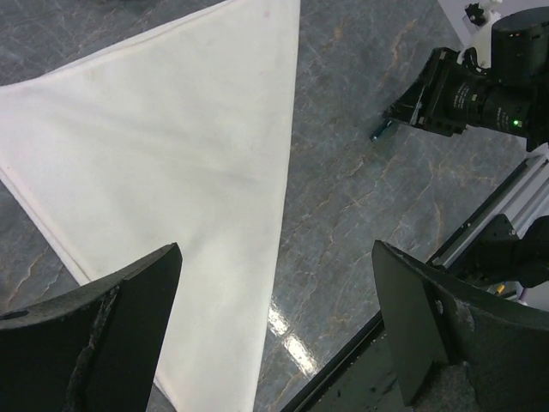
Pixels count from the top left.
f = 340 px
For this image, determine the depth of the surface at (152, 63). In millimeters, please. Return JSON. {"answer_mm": 392}
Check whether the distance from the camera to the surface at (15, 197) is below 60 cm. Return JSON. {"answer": true}
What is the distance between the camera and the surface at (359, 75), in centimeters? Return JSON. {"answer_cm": 52.0}
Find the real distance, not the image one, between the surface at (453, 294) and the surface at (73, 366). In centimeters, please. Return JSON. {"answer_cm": 9.0}
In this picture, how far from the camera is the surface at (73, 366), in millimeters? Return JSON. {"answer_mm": 72}
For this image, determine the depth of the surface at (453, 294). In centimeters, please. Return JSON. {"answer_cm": 8.4}
